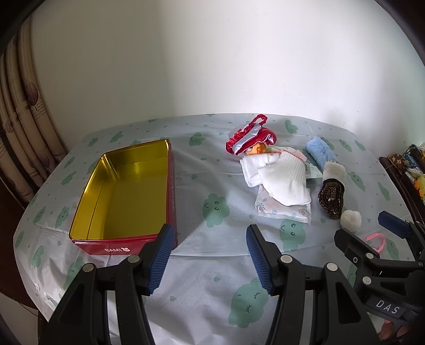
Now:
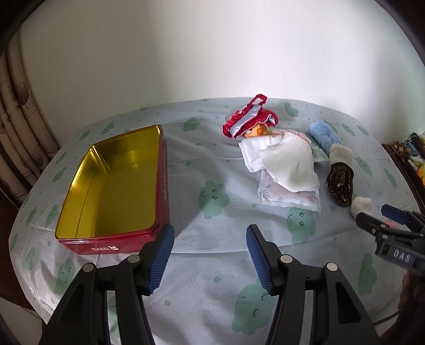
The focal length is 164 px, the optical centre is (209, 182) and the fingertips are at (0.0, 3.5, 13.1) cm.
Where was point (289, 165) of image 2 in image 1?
[284, 181]
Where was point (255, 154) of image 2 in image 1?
[254, 171]
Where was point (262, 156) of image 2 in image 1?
[260, 173]
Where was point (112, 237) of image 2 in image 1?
[123, 240]
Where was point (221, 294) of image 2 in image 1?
[219, 292]
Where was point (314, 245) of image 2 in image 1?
[303, 253]
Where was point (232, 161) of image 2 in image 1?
[233, 176]
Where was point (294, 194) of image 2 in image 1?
[287, 208]
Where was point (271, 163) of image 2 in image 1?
[268, 180]
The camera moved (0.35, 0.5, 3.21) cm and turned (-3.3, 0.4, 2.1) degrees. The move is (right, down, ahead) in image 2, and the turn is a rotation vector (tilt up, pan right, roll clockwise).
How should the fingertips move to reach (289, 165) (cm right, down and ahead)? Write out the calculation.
Match in image 1: (284, 181)
Lens distortion: small
Corrected for the turn = (284, 181) rotated by (3.3, -0.4, -2.1) degrees = (283, 169)
Disparity in x = 283 - 289 = -6 px, too small to triangulate
Depth ~ 20.7 cm
Right of the camera ~ 11.1 cm
Down from the camera ~ -2.5 cm
Offset = (right, down, depth) - fingertips = (11.1, -2.5, 20.7) - (0.0, 3.5, 13.1) = (11.1, -6.0, 7.6) cm
If I closed now, would that point be between the fingertips? no
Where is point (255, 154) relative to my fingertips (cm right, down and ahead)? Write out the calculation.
Match in image 1: (254, 171)
Lens distortion: small
Corrected for the turn = (254, 171) rotated by (3.3, -0.4, -2.1) degrees = (252, 160)
Disparity in y = 160 - 154 = 6 px, too small to triangulate
Depth ~ 26.1 cm
Right of the camera ~ 7.6 cm
Down from the camera ~ -4.7 cm
Offset = (right, down, depth) - fingertips = (7.6, -4.7, 26.1) - (0.0, 3.5, 13.1) = (7.6, -8.2, 13.0) cm
If I closed now, would that point be between the fingertips? no
